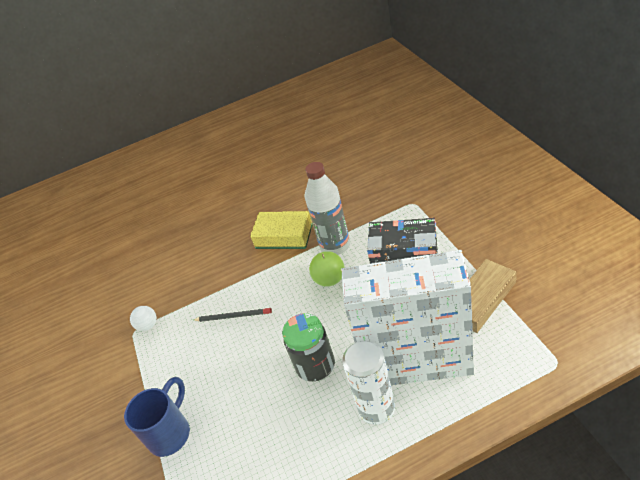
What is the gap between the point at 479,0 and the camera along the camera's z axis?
113.8cm

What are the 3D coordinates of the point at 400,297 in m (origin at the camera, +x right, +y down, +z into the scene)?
(0.098, 0.070, 0.719)

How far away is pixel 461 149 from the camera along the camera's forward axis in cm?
120.2

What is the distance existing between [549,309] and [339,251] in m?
0.36

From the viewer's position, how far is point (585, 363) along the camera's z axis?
32.47 inches

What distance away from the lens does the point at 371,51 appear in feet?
5.11

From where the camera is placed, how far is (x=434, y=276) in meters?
0.73

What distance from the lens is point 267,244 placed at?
1.10 metres

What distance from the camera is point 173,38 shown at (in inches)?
53.54

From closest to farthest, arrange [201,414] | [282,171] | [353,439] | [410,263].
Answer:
[410,263], [353,439], [201,414], [282,171]

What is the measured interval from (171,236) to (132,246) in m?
0.08

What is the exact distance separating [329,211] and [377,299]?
0.30m

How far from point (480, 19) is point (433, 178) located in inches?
12.85

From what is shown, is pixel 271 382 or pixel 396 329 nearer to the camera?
pixel 396 329

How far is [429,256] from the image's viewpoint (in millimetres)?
753

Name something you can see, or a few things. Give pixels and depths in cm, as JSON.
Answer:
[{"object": "bottle", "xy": [326, 210], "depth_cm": 98.9}, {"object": "box", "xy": [414, 315], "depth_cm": 74.5}]

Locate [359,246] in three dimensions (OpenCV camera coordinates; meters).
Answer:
(0.071, 0.012, 1.069)

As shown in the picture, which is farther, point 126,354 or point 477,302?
point 126,354
